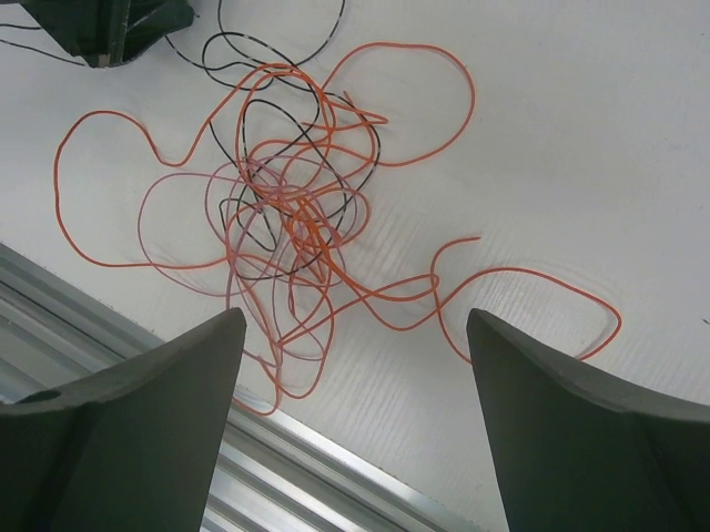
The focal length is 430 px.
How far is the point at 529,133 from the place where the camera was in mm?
285

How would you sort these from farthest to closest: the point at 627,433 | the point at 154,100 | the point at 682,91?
the point at 154,100 → the point at 682,91 → the point at 627,433

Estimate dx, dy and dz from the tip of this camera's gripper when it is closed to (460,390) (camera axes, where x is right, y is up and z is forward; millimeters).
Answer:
(68, -66, 139)

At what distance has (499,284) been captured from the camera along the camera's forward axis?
28.3cm

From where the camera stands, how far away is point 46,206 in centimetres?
32.6

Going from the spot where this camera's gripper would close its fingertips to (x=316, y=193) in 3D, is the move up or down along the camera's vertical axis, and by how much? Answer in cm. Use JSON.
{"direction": "up", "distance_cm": 6.8}

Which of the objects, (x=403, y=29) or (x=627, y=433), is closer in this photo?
(x=627, y=433)

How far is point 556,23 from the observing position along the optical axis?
0.940 feet

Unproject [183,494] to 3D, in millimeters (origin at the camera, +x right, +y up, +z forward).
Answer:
(-41, -54, 100)

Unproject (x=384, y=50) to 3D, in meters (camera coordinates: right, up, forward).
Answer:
(0.016, 0.148, 0.298)

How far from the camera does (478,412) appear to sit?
287 millimetres

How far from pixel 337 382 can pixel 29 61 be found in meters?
0.339

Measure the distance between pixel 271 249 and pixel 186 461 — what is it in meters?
0.211

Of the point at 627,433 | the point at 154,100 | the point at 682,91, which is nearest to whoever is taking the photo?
the point at 627,433

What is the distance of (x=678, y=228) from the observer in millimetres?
274

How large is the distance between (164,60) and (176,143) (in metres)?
0.063

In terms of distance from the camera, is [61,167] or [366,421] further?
[61,167]

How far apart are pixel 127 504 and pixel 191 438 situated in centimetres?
2.7

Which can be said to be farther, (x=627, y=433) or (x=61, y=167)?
(x=61, y=167)

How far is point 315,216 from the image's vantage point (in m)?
0.299

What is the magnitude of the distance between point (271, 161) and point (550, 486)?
0.267 metres

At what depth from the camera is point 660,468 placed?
5.5 cm

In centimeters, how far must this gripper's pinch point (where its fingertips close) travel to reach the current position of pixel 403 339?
14.9

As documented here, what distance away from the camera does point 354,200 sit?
0.296 meters

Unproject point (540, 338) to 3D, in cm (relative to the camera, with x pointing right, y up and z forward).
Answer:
(11.7, -4.8, 28.0)

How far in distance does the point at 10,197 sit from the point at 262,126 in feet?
0.686

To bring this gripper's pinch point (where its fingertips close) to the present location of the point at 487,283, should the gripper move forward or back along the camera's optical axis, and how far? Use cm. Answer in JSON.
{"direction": "forward", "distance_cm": 13.5}
